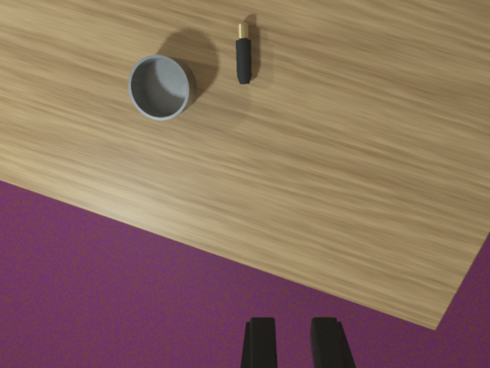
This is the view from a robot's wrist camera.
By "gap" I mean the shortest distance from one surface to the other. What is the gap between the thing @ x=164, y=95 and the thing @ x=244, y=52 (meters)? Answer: 0.040
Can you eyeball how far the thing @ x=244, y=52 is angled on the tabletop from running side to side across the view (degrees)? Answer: 88
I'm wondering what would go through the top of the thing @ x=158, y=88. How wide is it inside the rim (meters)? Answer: 0.052
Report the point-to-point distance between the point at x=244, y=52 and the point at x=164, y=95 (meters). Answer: 0.088
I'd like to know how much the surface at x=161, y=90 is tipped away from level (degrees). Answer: 0
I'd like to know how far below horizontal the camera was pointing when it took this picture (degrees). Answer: 70
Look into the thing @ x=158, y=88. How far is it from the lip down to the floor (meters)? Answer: 0.023
